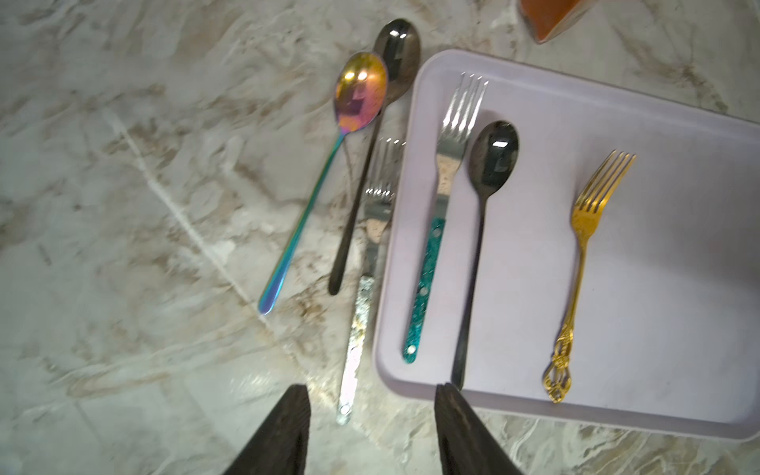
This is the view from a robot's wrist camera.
Question: If the gold fork seen at (592, 200) were moved to the other side of the marble-handled fork seen at (384, 175), which way would it travel in the picture, left or right?
Answer: Left.

Question: To centre the gold fork seen at (592, 200) in a zoomed-in view, which direction should the view window pan, right or left?
Answer: Right.

